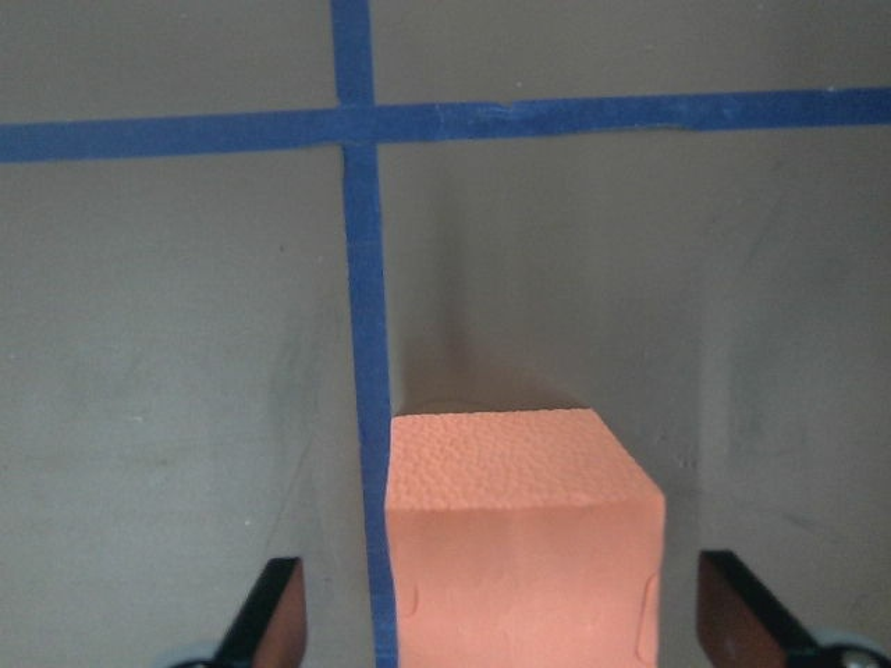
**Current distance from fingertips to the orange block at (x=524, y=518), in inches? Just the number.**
1.2

